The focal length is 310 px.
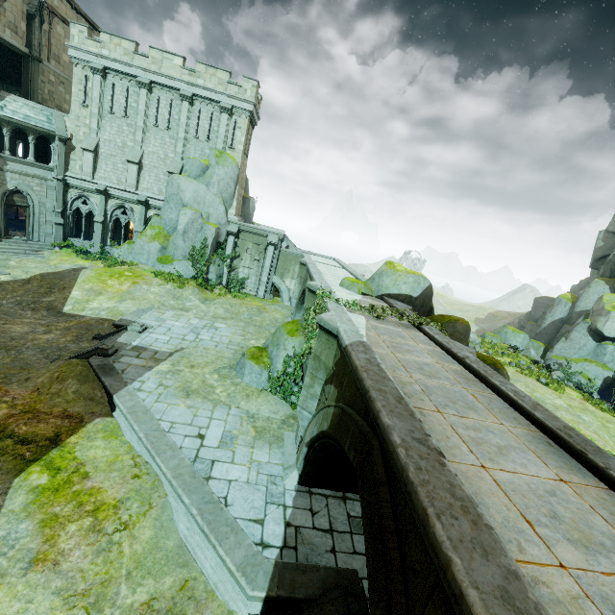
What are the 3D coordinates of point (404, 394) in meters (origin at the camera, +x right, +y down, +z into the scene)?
(1.85, 1.67, 5.90)

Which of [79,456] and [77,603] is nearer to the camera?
[77,603]

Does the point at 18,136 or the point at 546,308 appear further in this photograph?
the point at 546,308

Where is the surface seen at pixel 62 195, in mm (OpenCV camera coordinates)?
(-19870, -9096, 24984)

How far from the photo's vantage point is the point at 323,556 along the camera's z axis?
7402 mm

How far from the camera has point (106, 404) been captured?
1154cm

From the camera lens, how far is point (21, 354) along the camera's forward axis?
13.3 m

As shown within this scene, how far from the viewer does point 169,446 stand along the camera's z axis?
9.39m

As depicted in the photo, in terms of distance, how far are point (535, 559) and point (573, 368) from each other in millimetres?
36055

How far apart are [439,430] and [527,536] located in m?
1.74

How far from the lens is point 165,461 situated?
8.83m

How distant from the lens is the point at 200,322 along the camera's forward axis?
19500 mm

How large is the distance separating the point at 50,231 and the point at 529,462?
33458 mm

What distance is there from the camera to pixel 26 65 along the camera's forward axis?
79.3 ft

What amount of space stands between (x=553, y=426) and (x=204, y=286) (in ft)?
76.3

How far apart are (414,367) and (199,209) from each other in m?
22.7

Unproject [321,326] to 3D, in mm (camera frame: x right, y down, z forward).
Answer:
(406, 546, 8961)

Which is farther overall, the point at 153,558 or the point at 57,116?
the point at 57,116

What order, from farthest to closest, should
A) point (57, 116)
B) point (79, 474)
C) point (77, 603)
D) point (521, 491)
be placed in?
point (57, 116) > point (79, 474) > point (77, 603) > point (521, 491)

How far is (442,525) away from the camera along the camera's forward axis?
2902mm

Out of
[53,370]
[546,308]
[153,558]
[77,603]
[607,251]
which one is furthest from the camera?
[546,308]

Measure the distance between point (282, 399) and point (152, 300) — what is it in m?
12.5

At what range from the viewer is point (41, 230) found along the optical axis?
82.4ft
